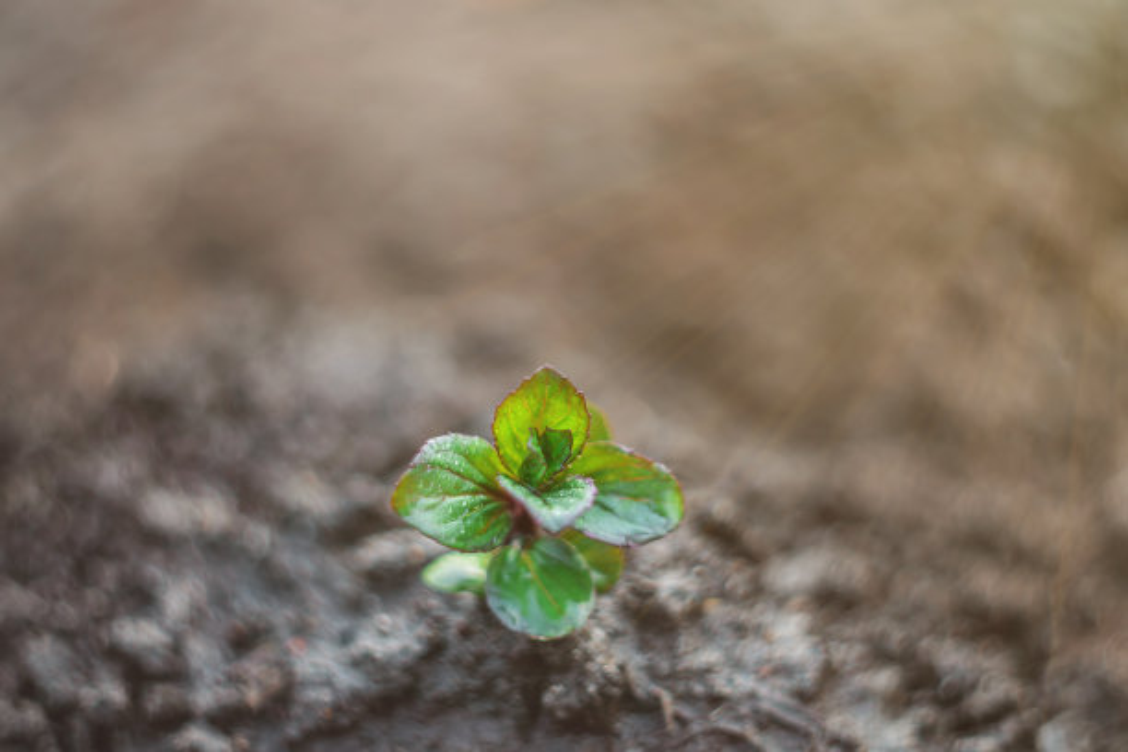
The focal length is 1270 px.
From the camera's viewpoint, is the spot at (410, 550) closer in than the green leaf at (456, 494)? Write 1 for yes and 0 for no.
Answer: 0
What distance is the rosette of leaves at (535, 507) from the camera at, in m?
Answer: 0.177 meters.
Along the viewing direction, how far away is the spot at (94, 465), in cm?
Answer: 23.2 centimeters.
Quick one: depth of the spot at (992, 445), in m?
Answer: 0.249 meters.
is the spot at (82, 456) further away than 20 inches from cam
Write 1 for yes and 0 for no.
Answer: 0
